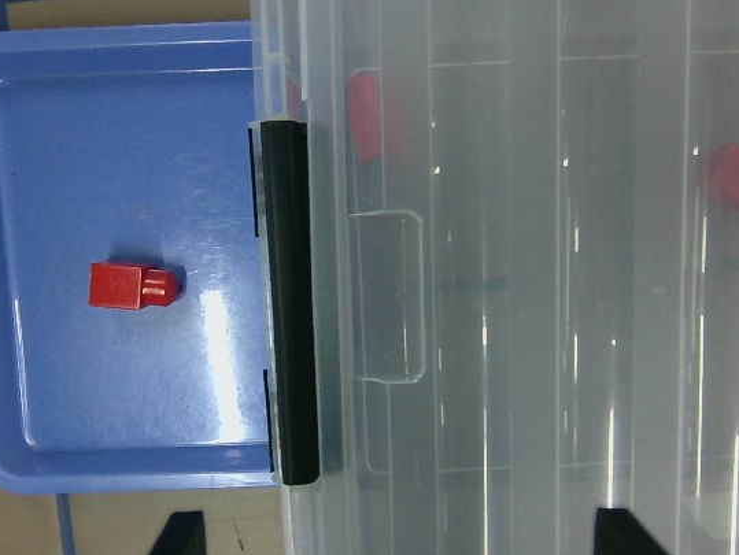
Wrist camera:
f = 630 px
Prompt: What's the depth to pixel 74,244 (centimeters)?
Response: 47.5 cm

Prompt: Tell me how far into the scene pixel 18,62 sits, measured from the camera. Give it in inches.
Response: 17.6 in

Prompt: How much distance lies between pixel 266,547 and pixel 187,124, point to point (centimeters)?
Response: 33.3 cm

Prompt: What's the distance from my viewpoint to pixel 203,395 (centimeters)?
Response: 48.6 cm

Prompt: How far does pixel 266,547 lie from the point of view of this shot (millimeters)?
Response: 497 mm

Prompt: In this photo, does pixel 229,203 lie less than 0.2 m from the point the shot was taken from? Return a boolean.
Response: False

